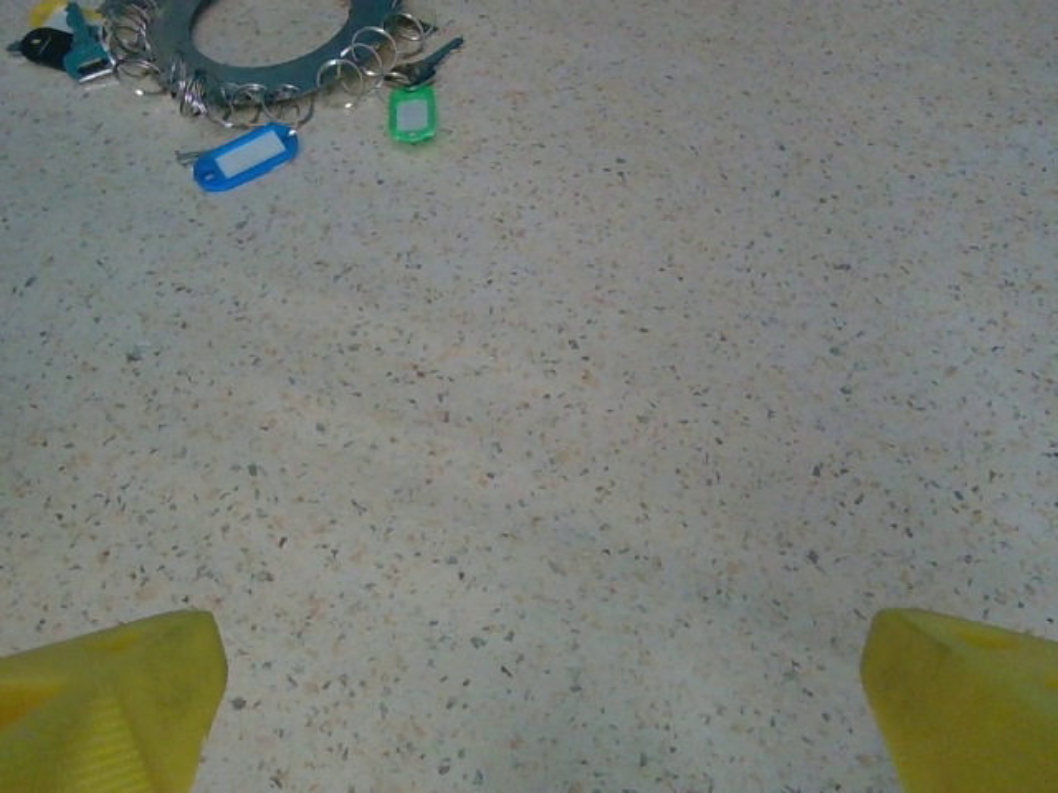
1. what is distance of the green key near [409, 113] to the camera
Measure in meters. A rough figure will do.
approx. 0.31 meters
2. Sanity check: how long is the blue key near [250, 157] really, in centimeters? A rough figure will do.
approx. 5 centimeters
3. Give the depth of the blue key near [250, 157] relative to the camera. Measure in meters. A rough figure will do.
approx. 0.29 meters
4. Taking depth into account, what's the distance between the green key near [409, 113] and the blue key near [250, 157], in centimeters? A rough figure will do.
approx. 8 centimeters
